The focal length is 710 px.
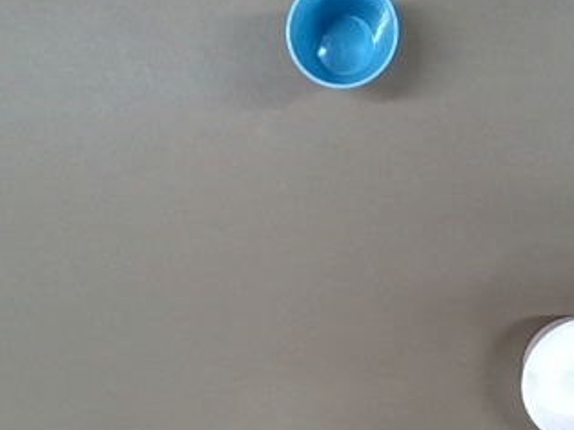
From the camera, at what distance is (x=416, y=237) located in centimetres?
63.8

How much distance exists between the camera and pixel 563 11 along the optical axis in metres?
0.598

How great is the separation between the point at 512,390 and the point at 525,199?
0.592 ft

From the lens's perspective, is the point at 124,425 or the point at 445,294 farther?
the point at 124,425

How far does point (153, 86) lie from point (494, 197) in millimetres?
322

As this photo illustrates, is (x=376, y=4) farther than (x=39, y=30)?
No

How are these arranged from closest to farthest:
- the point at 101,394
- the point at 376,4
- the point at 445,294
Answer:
the point at 376,4 → the point at 445,294 → the point at 101,394

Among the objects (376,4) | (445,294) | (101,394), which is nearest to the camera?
(376,4)

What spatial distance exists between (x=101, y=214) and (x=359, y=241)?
24.0 centimetres

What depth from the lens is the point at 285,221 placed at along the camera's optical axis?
648mm

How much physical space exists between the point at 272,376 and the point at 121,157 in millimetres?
247

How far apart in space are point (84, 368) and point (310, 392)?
21.8 centimetres

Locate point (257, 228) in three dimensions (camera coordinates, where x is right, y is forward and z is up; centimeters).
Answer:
(-2.6, 65.1, -1.3)

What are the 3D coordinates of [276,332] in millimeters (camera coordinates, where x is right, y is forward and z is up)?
(-10, 663, -110)

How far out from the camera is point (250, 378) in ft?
2.203

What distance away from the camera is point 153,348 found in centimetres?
67.7

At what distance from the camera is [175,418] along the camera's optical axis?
2.244ft

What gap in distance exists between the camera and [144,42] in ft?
2.091

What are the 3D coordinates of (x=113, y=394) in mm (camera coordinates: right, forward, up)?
(-166, 687, -173)

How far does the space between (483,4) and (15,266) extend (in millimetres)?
491

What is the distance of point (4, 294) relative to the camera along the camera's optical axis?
0.683 metres

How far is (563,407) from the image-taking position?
2.078 feet

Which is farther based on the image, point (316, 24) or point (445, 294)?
point (445, 294)
